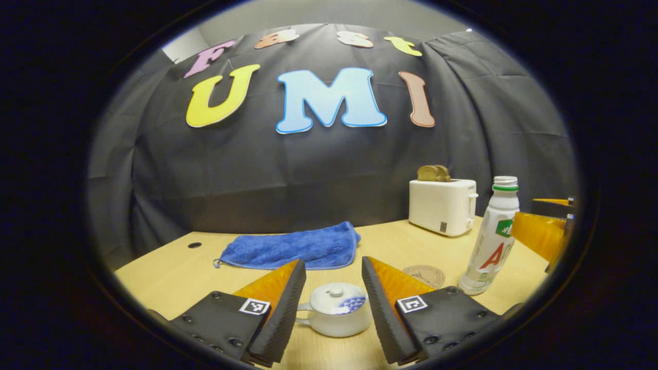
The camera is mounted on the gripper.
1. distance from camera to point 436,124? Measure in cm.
52.2
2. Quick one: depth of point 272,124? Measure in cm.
50.7
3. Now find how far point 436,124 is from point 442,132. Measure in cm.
4.9
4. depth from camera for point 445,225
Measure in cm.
35.0
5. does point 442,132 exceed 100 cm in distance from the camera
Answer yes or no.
no
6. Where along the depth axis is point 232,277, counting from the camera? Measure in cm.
25.7
